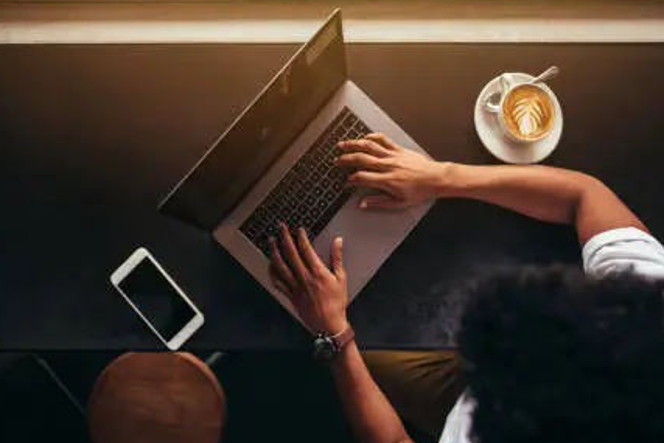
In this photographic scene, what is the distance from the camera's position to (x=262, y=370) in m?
1.88

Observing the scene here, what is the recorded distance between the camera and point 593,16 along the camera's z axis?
126 cm

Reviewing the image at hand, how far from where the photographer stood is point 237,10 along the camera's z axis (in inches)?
50.7

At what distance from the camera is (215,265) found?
123cm

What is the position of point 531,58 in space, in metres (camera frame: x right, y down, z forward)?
(0.35, -0.29, 1.24)

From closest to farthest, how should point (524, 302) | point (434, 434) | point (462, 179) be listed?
point (524, 302)
point (462, 179)
point (434, 434)

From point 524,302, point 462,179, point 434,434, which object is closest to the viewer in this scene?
point 524,302

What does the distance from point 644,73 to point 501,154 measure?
30 centimetres

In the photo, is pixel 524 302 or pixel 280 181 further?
pixel 280 181

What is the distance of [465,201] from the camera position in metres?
1.22

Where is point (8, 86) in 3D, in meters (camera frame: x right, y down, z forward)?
(-0.56, -0.24, 1.28)

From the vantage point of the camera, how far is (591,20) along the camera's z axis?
49.6 inches

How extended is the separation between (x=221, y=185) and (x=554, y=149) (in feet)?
1.88

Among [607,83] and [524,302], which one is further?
[607,83]

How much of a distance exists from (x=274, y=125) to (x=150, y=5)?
358mm

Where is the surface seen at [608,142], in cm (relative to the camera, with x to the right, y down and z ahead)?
(49, -14, 122)

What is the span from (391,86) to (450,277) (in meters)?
0.35

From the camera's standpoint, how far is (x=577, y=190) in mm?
1159

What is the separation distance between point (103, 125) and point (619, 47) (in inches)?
36.4

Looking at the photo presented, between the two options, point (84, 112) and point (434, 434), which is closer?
point (84, 112)

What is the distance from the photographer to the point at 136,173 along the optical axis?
4.10 feet

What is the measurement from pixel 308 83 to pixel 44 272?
0.55 meters

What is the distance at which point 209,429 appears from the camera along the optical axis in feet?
4.93
